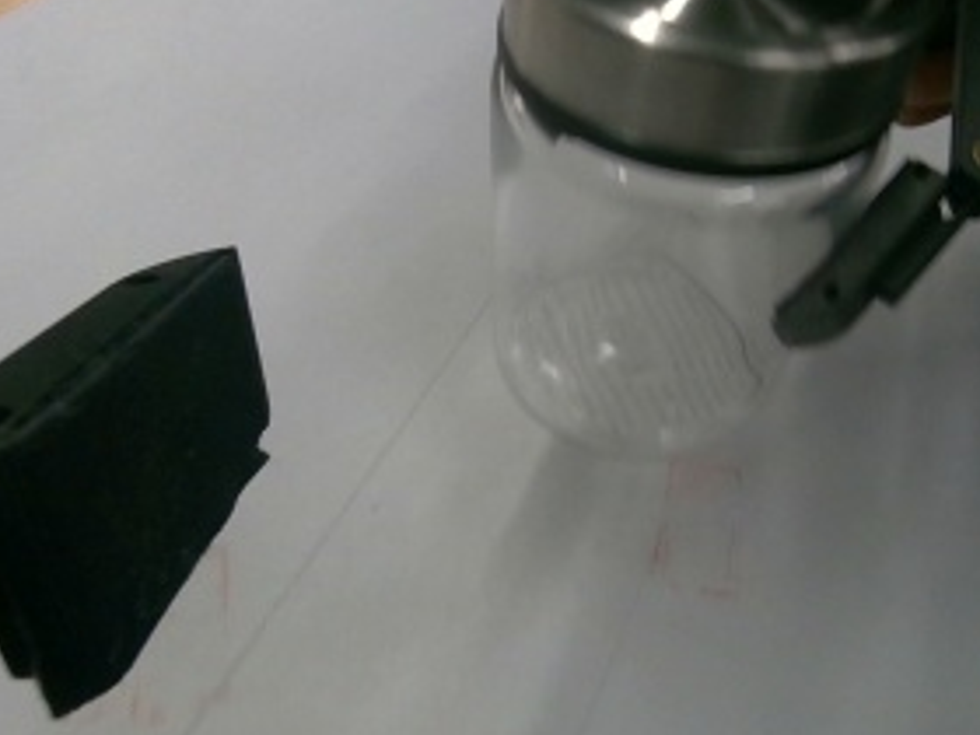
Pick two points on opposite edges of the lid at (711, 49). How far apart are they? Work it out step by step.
Physical size ≈ 6.1 cm
Endpoints: (505, 49), (915, 49)
Size in pixels = 915 - 505 = 410 px
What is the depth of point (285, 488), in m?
0.238
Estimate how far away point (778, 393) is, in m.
0.276
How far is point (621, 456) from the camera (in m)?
0.255
